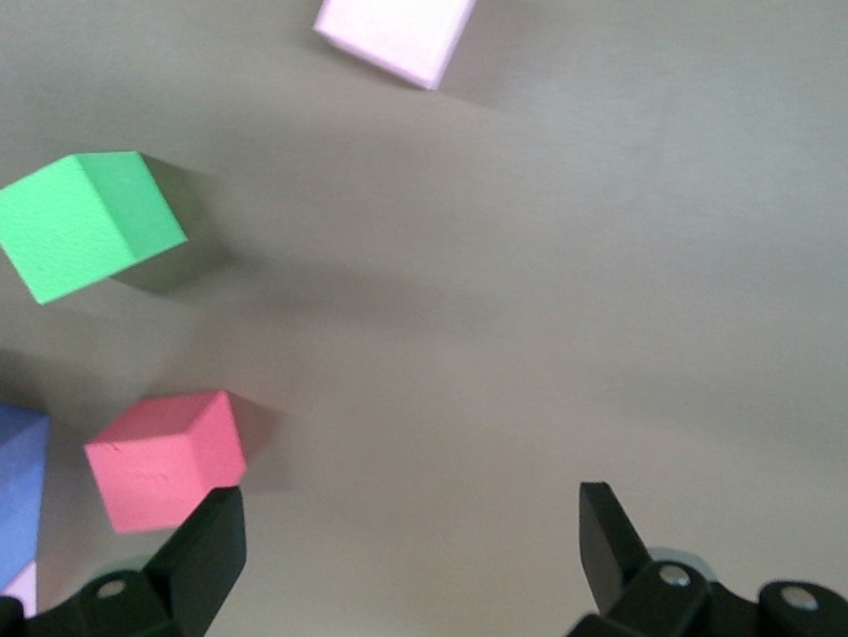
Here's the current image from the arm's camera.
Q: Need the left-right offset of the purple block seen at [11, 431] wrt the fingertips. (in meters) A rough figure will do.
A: left: 0.27 m
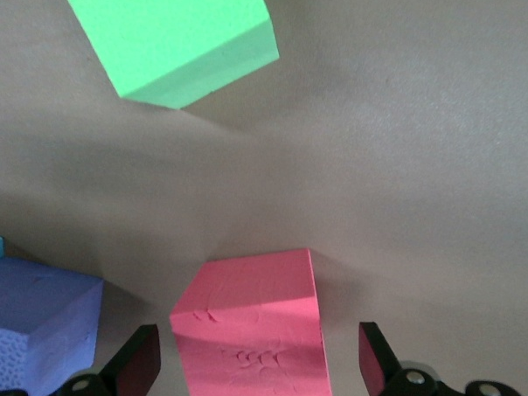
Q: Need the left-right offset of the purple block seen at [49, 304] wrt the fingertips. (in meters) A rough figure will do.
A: left: 0.11 m
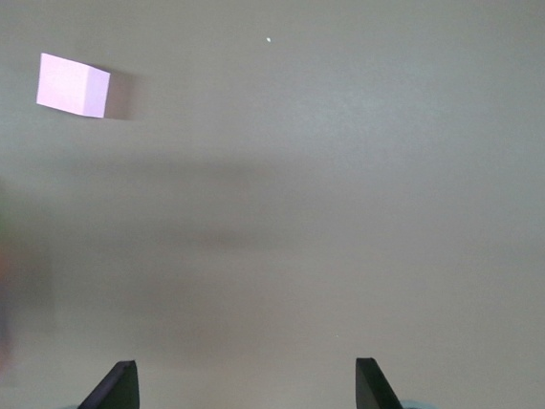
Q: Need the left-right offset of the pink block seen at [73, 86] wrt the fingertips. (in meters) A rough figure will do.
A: left: 0.24 m
